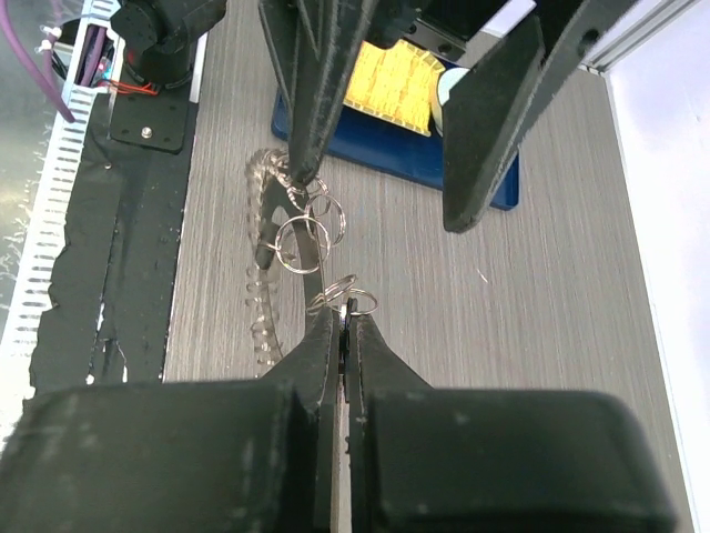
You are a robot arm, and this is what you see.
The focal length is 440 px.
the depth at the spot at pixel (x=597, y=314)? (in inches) 24.9 in.
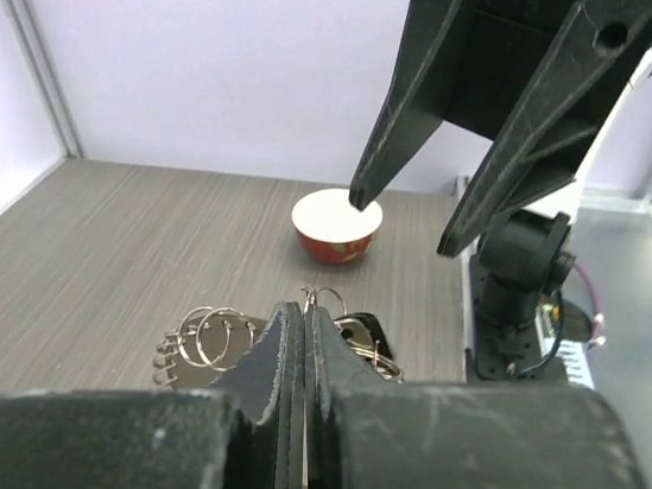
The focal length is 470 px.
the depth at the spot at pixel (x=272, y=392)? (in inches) 3.0 in.
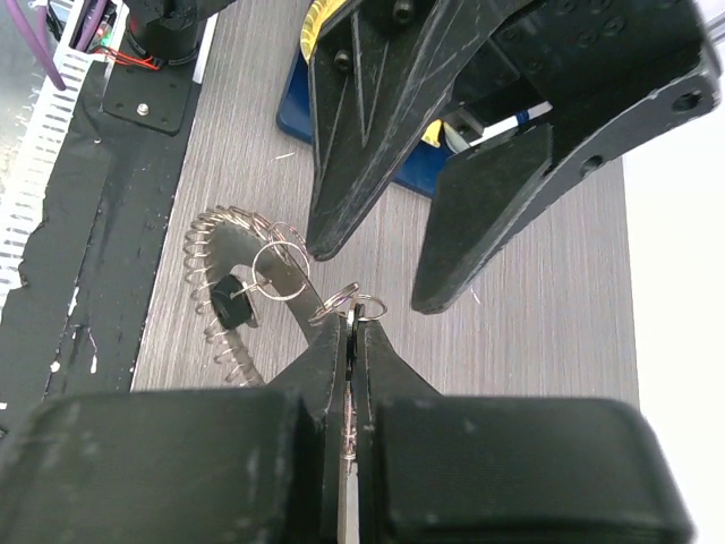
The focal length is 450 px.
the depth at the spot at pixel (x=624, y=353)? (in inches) 26.7 in.
